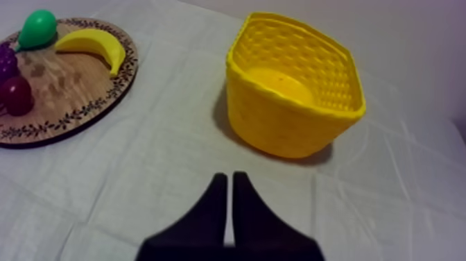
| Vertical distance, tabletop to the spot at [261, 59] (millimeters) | 20 |
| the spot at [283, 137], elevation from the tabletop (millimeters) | 43 |
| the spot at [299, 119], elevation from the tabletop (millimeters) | 82 |
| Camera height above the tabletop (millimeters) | 258 |
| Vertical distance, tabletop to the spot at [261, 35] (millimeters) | 64 |
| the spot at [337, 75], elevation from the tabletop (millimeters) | 62 |
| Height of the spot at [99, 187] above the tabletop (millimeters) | 0 |
